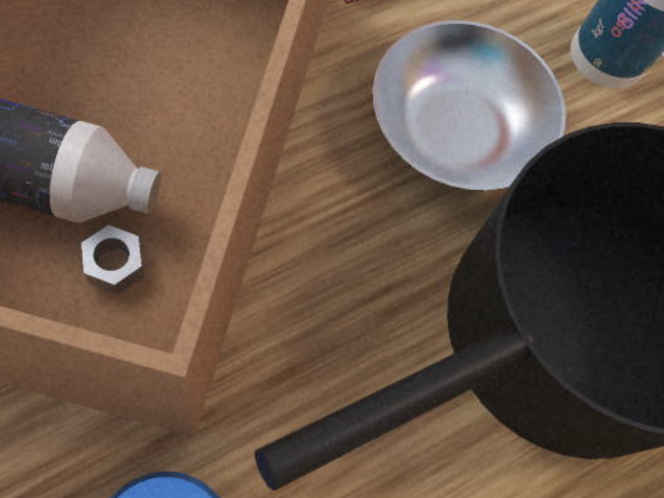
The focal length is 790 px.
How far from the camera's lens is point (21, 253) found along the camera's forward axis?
0.545 metres

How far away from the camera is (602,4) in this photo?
24.75 inches

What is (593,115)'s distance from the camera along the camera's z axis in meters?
0.659

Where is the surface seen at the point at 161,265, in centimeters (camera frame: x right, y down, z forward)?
(-12.1, 1.2, 55.6)

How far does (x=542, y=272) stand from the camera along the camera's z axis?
59.3 centimetres

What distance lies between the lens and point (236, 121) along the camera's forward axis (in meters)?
0.609

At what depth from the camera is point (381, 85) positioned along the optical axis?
606 millimetres

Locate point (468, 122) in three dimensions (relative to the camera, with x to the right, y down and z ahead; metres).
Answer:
(0.108, -0.099, 0.636)

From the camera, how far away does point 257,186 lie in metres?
0.473

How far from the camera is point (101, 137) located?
0.523 m

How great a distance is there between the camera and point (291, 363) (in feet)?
1.785

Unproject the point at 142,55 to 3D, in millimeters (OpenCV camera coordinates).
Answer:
(-149, -152, 621)
